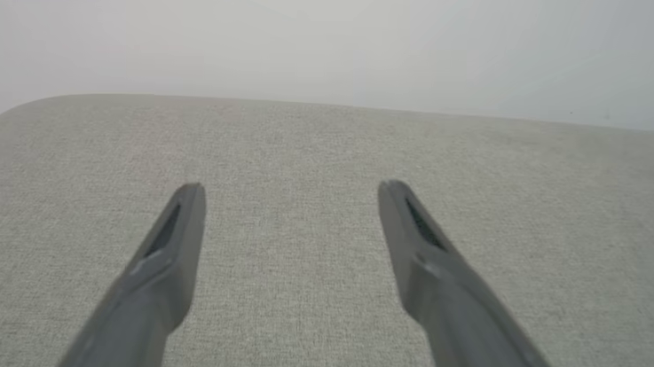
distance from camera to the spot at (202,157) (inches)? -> The camera is 15.4in from the spot at (202,157).
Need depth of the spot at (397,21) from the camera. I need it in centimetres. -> Close to 66.5cm.
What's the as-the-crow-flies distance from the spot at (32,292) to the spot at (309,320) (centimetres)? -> It comes to 16.8cm.
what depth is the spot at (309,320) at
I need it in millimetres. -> The spot at (309,320) sits about 260mm away.
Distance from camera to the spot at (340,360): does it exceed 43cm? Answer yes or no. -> no
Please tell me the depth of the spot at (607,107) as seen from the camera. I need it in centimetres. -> Close to 78.4cm.
